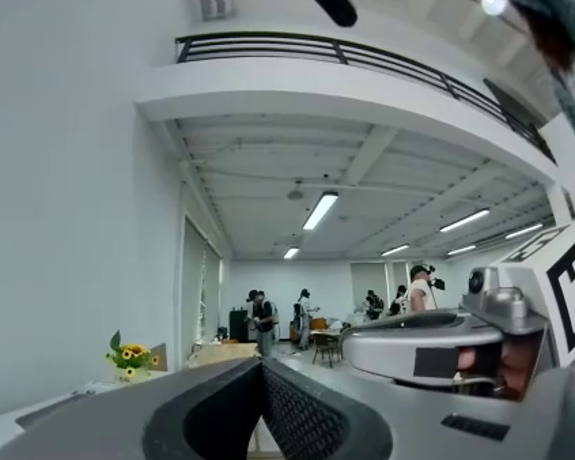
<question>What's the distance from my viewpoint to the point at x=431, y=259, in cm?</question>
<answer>489 cm</answer>
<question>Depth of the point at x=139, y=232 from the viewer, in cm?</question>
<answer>120 cm</answer>
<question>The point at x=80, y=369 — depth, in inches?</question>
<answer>19 in</answer>
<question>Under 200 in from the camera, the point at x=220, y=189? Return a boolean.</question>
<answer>True</answer>
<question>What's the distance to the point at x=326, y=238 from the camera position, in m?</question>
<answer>4.72 m</answer>
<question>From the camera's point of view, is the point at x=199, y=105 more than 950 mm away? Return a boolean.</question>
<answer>True</answer>
